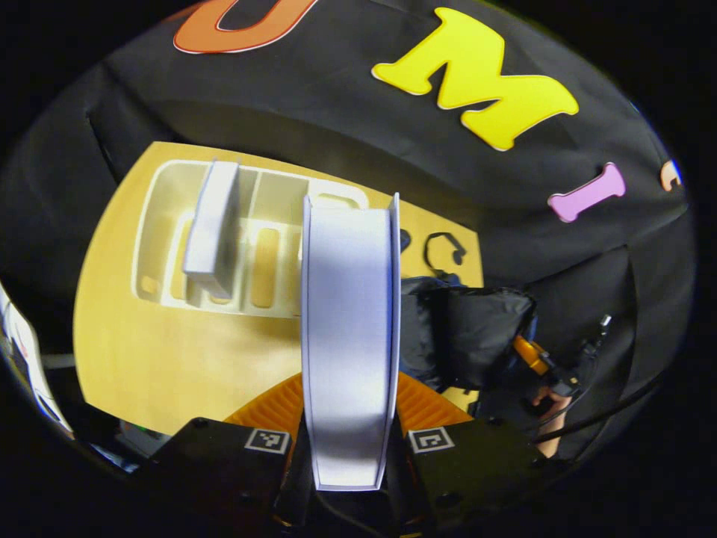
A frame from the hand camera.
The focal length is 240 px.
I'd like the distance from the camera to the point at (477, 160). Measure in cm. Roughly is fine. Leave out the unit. 41
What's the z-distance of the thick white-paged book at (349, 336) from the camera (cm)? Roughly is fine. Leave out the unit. 9
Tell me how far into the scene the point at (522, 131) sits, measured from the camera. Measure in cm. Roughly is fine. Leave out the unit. 29
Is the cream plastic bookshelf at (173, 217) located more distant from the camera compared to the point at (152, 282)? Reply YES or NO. YES
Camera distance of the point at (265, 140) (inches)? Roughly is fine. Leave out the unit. 16
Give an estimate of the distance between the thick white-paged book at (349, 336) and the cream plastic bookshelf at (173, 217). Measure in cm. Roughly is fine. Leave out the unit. 45
